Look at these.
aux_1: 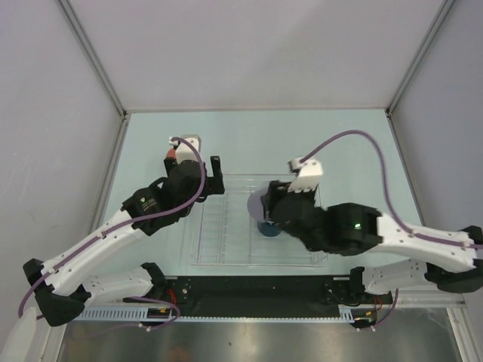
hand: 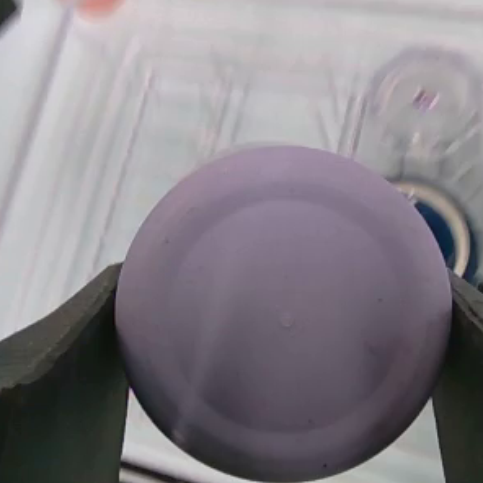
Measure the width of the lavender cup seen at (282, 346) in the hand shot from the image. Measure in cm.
6.1
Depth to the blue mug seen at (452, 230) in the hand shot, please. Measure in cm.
33.3
